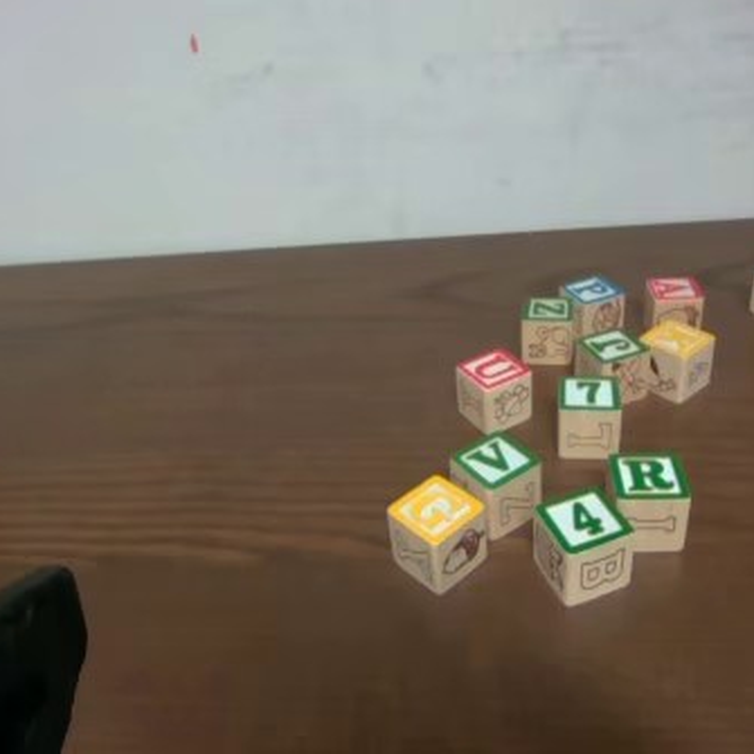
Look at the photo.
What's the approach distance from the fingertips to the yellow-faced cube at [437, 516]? 166 millimeters
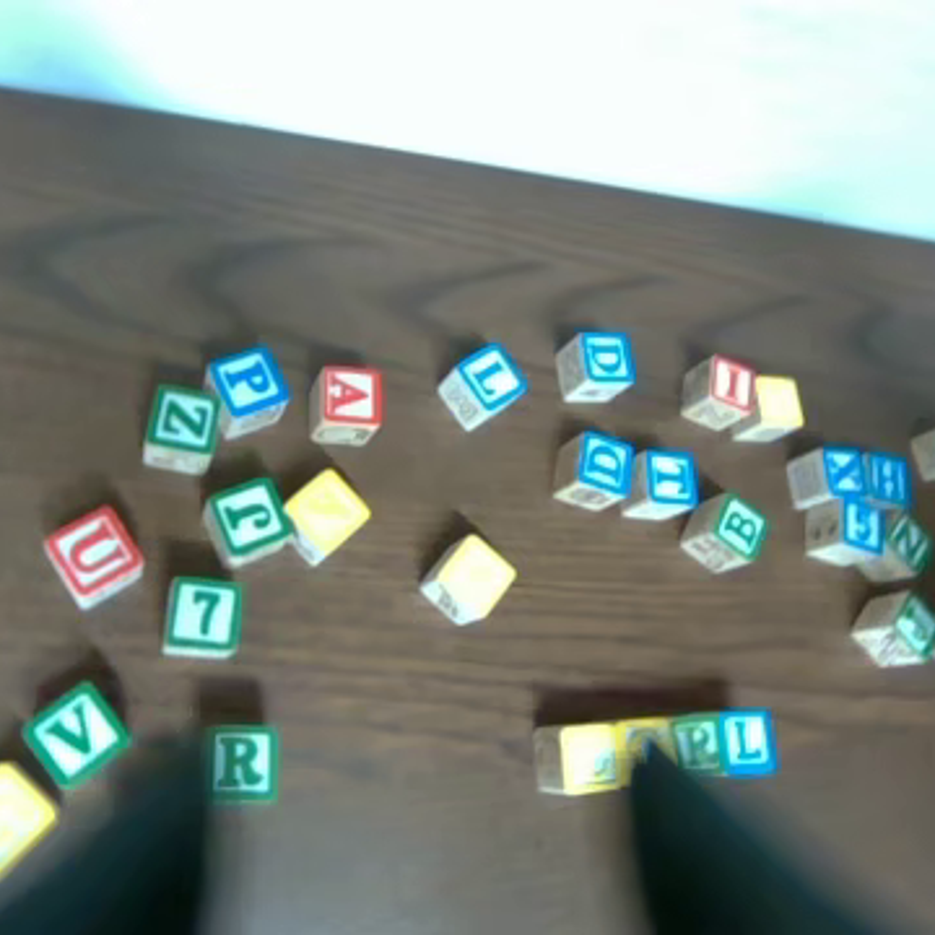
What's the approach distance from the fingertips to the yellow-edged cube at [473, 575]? 271 millimeters
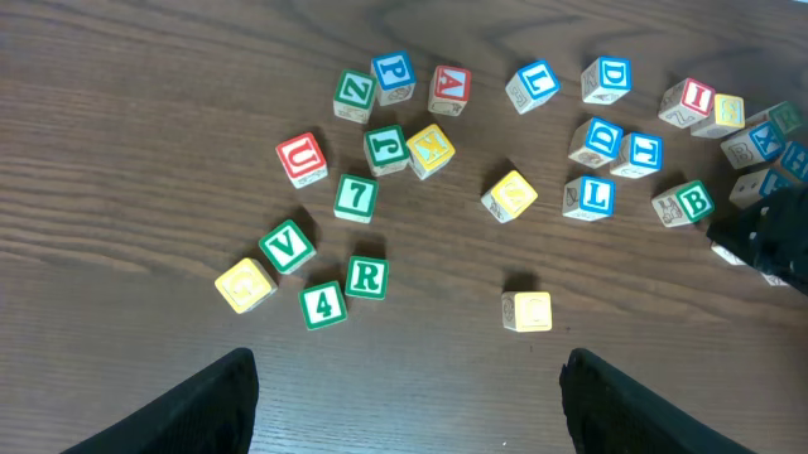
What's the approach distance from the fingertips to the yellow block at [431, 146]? 256 millimeters
